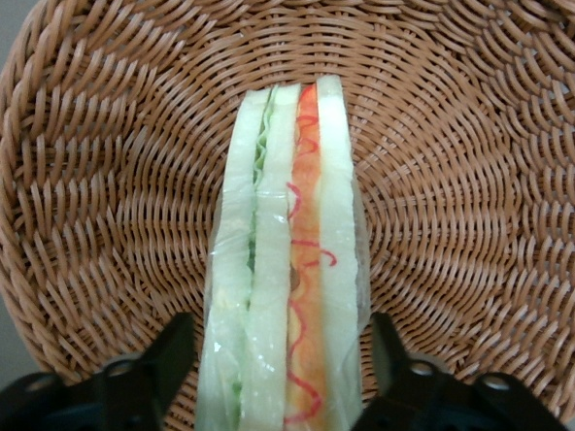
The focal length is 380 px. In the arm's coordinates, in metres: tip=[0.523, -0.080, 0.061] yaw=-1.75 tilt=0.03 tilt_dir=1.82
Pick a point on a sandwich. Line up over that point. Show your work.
Sandwich: at (282, 355)
Going straight down, the gripper lands at: (285, 325)
Offset right in the image ≈ 0.005 m
Offset up in the image ≈ 0.018 m (as if seen from straight overhead; perspective puts the point's pixel below the landing spot)
Image right, in the arm's axes = (cos(yaw), sin(yaw)) = (cos(-1.75), sin(-1.75)) = (-0.178, -0.984)
Image up, in the arm's axes = (-sin(yaw), cos(yaw)) = (0.984, -0.178)
Move = offset right × image right + offset up × image up = 0.005 × (-0.178, -0.984) + 0.018 × (0.984, -0.178) = (0.017, -0.008) m
Goal = tip + move = (0.523, -0.080) + (0.017, -0.008) = (0.540, -0.088) m
Length of the move = √(0.017² + (-0.008)²) = 0.019 m
Lined up before moving (within 0.02 m)? 0.019 < 0.02, so yes
